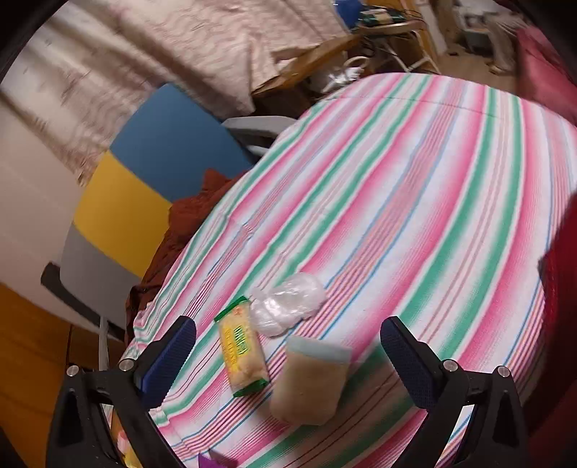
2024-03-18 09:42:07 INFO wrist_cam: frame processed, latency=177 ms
Can you tell me whether the pale blue backing at column 318, row 349 or the point at column 190, row 297 is closer to the camera?
pale blue backing at column 318, row 349
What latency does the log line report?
177 ms
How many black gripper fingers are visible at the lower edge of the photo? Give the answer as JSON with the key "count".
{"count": 2}
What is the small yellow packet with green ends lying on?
a striped sheet
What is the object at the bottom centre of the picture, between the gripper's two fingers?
a beige, cup-like object
